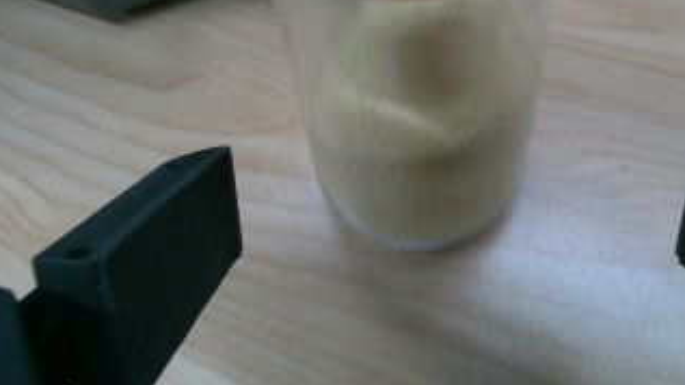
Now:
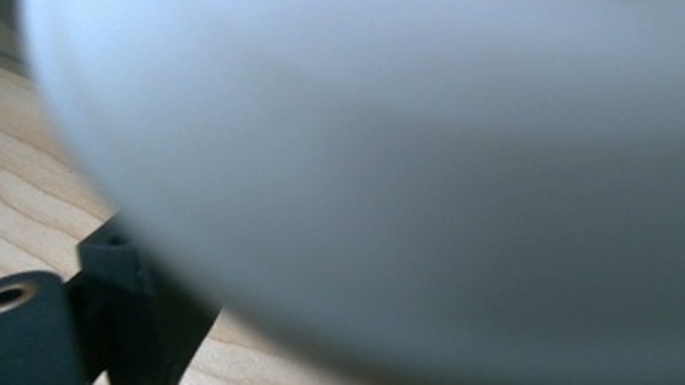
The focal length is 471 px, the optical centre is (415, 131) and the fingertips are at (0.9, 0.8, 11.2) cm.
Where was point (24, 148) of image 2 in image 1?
[32, 54]
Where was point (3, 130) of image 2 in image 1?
[10, 41]
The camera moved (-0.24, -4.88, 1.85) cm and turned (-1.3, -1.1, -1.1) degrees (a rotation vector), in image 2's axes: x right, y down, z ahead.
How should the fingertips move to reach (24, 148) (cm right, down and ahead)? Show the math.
In image 1: (32, 54)
Lens distortion: small
With the camera's turn undone = (32, 54) rotated by (1.3, 1.1, 1.1) degrees = (47, 37)
Parallax in y = 37 - 148 = -111 px
Pixels from centre = 37 - 131 = -94 px
Depth = (focal length * move down - pixels from centre * move ahead) / parallax = (471 * (-4.88) - (-94) * 1.85) / (-111) = (-2298.48 - (-173.9)) / (-111) = -2124.58 / (-111) = 19.1 cm
Right of the camera ≈ -16.0 cm
Down from the camera ≈ 0.7 cm
From the fingertips = (right, down, depth) - fingertips = (-16.0, 0.7, 19.1) - (0.9, 0.8, 11.2) = (-16.9, -0.1, 7.9) cm
Between the fingers? no
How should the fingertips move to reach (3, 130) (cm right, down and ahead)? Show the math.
In image 1: (10, 41)
Lens distortion: small
With the camera's turn undone = (10, 41) rotated by (1.3, 1.1, 1.1) degrees = (25, 24)
Parallax in y = 24 - 130 = -106 px
Pixels from centre = 24 - 131 = -107 px
Depth = (focal length * move down - pixels from centre * move ahead) / parallax = (471 * (-4.88) - (-107) * 1.85) / (-106) = (-2298.48 - (-197.95)) / (-106) = -2100.53 / (-106) = 19.8 cm
Right of the camera ≈ -17.5 cm
Down from the camera ≈ 0.0 cm
From the fingertips = (right, down, depth) - fingertips = (-17.5, 0.0, 19.8) - (0.9, 0.8, 11.2) = (-18.4, -0.8, 8.6) cm
Between the fingers? no
